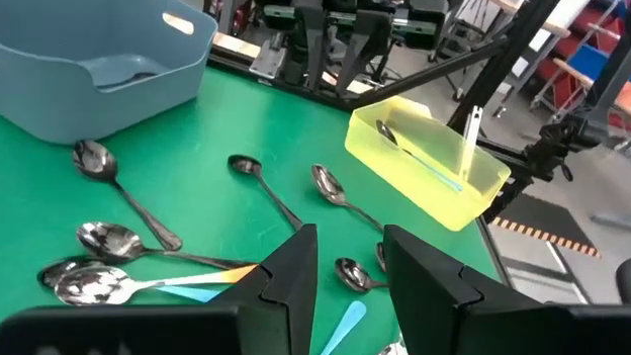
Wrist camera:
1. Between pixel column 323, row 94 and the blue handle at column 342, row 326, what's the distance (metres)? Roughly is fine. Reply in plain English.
About 0.46 m apart.
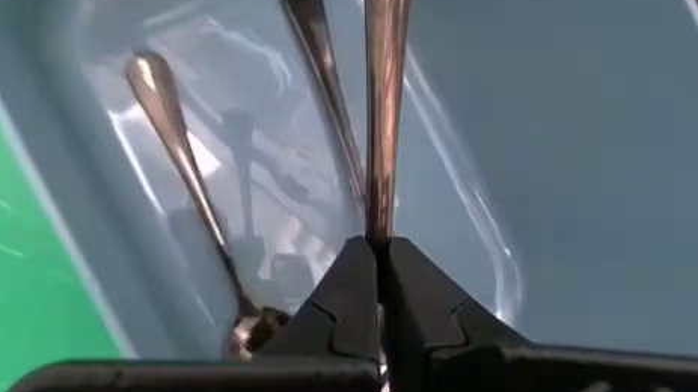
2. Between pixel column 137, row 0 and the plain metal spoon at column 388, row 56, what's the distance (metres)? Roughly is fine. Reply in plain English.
About 0.16 m apart.
